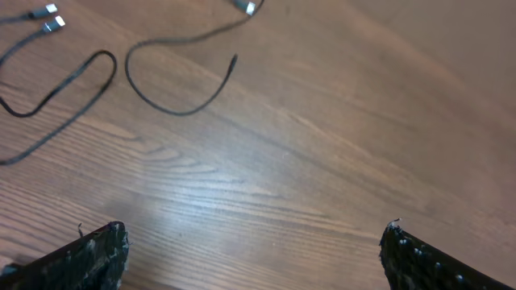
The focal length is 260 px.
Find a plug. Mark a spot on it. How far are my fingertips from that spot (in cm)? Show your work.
Where the fingertips would meet: at (256, 238), depth ≈ 9.5 cm
Plug: at (52, 25), depth ≈ 38.8 cm
Forward = object depth − fingertip depth = 38.8 − 9.5 = 29.3 cm
Right of the fingertips ≈ -30.8 cm
Down from the fingertips ≈ -21.4 cm
Total distance = √(forward² + right² + down²) = √(29.3² + (-30.8)² + (-21.4)²) = 47.6 cm
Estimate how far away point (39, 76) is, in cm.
37.4
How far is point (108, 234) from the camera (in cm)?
8.2
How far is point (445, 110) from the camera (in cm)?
69.9
